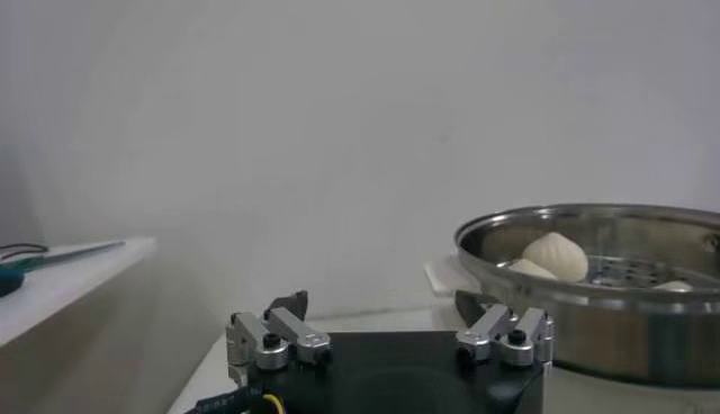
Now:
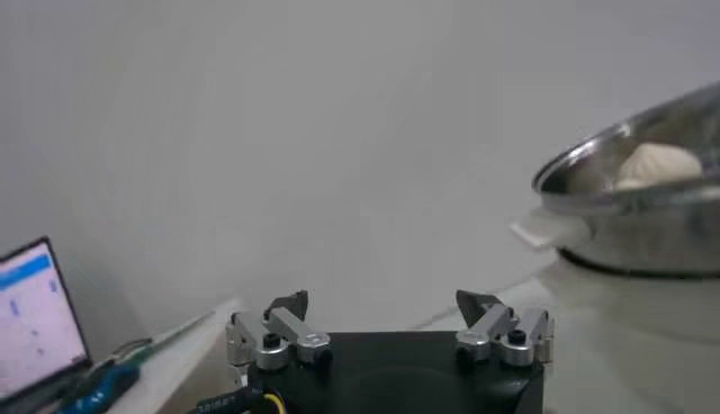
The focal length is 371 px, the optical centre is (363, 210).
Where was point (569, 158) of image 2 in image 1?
[493, 220]
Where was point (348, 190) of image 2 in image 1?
[298, 172]
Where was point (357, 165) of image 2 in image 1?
[315, 153]
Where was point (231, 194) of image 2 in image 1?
[182, 133]
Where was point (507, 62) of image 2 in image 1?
[480, 113]
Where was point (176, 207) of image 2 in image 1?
[119, 124]
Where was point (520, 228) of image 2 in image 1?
[431, 269]
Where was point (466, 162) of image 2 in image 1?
[413, 187]
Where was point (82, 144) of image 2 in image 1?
[32, 18]
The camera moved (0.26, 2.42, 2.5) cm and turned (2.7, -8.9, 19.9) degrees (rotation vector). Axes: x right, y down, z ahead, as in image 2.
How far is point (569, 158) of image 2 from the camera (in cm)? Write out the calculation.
Same point in image 1: (493, 220)
Lens distortion: small
Corrected for the turn = (493, 220) rotated by (-2.7, 8.9, -19.9) degrees = (559, 180)
Shift in y = 180 - 158 = 22 px
Pixels from centre = 180 - 210 = -30 px
Depth = (focal length · move down - pixels from centre · move ahead) / shift = (371 · 2.42 - (-30) · 2.5) / 22 = (897.82 - (-75)) / 22 = 972.82 / 22 = 44.2 cm
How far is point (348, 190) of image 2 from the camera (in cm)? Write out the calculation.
Same point in image 1: (298, 172)
Lens distortion: small
Corrected for the turn = (298, 172) rotated by (-2.7, 8.9, -19.9) degrees = (349, 204)
Shift in y = 204 - 190 = 14 px
Pixels from centre = 204 - 210 = -6 px
Depth = (focal length · move down - pixels from centre · move ahead) / shift = (371 · 2.42 - (-6) · 2.5) / 14 = (897.82 - (-15)) / 14 = 912.82 / 14 = 65.2 cm
